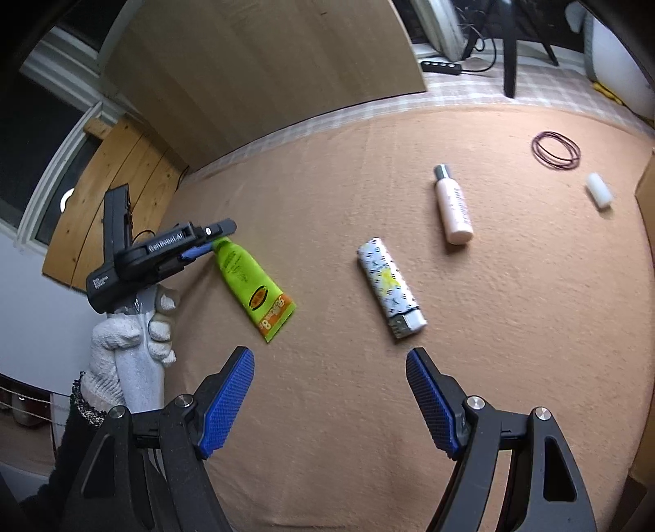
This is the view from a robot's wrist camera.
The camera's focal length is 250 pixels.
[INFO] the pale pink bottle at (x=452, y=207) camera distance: 16.9 cm.
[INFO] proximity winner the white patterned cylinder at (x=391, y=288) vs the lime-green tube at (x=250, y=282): The white patterned cylinder.
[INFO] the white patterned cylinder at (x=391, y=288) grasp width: 2.6 cm.
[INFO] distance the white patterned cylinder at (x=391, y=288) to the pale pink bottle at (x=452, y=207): 7.9 cm.
